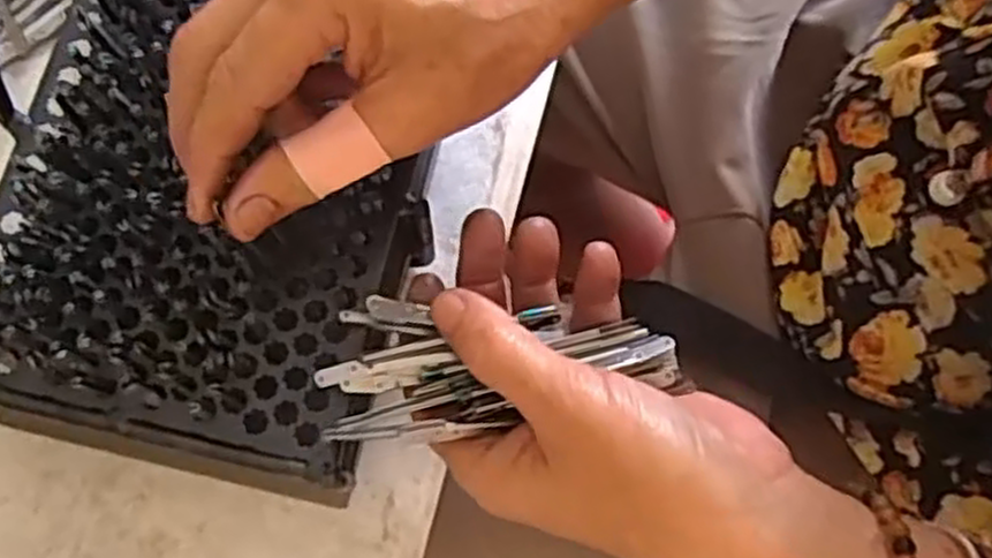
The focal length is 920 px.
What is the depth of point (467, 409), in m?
0.29
